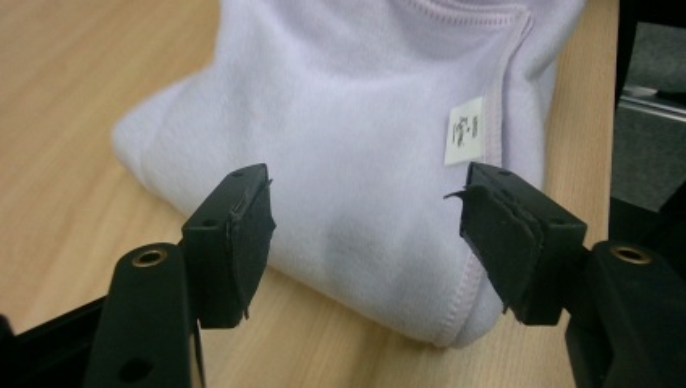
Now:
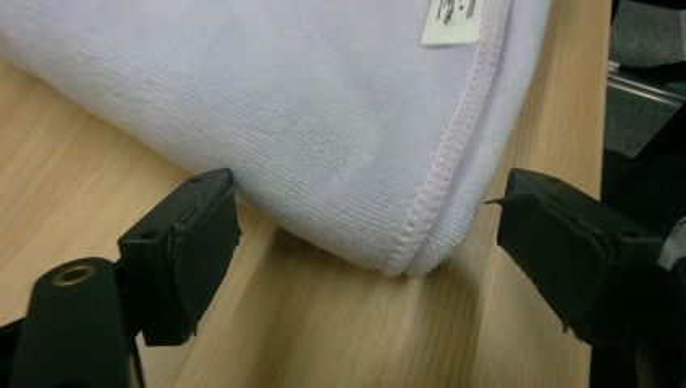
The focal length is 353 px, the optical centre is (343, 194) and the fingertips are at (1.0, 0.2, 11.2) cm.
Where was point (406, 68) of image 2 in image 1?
[435, 186]
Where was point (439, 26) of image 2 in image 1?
[455, 149]
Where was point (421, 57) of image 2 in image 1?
[445, 176]
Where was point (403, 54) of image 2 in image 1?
[432, 176]
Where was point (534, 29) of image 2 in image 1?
[530, 137]
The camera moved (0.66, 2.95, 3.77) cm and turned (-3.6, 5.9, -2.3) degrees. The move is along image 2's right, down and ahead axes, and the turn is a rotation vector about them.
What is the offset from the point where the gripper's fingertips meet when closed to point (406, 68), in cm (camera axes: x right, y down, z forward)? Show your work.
Same point in image 1: (435, 186)
Lens distortion: small
Without the rotation = (435, 186) rotated by (3.6, -5.9, 2.3) degrees = (398, 167)
Parallax in y = 167 - 68 = 99 px
Pixels from centre = 167 - 194 = -27 px
Depth = (focal length × move down - pixels from centre × move ahead) / parallax = (353 × 2.95 - (-27) × 3.77) / 99 = (1041.35 - (-101.79)) / 99 = 1143.14 / 99 = 11.5 cm
Right of the camera = (x - centre x) × depth / focal length = (406 - 343) × 11.5 / 353 = 2.1 cm
Down from the camera = (y - centre y) × depth / focal length = (68 - 194) × 11.5 / 353 = -4.1 cm
From the fingertips = (right, down, depth) - fingertips = (2.1, -4.1, 11.5) - (1.0, 0.2, 11.2) = (1.1, -4.3, 0.3) cm
If I closed now, would that point be between the fingertips? no
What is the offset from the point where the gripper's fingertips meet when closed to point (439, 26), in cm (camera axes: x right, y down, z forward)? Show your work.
Same point in image 1: (455, 149)
Lens distortion: small
Without the rotation = (455, 149) rotated by (3.6, -5.9, 2.3) degrees = (419, 132)
Parallax in y = 132 - 26 = 106 px
Pixels from centre = 132 - 194 = -62 px
Depth = (focal length × move down - pixels from centre × move ahead) / parallax = (353 × 2.95 - (-62) × 3.77) / 106 = (1041.35 - (-233.74)) / 106 = 1275.09 / 106 = 12.0 cm
Right of the camera = (x - centre x) × depth / focal length = (439 - 343) × 12.0 / 353 = 3.3 cm
Down from the camera = (y - centre y) × depth / focal length = (26 - 194) × 12.0 / 353 = -5.7 cm
From the fingertips = (right, down, depth) - fingertips = (3.3, -5.7, 12.0) - (1.0, 0.2, 11.2) = (2.3, -5.9, 0.8) cm
If I closed now, would that point be between the fingertips? no
